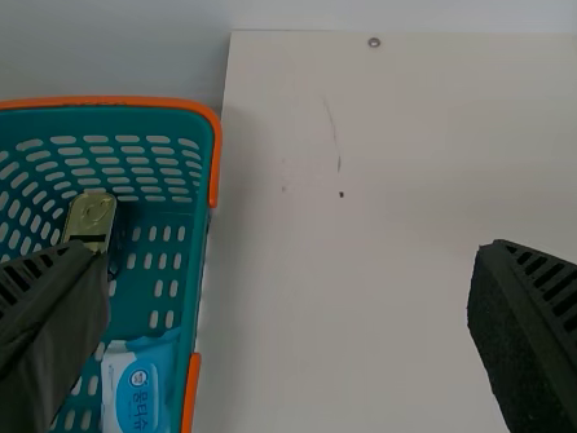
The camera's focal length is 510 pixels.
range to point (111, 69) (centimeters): 67
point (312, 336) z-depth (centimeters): 44
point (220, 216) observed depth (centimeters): 50
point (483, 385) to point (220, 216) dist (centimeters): 28
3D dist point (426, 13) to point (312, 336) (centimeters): 38
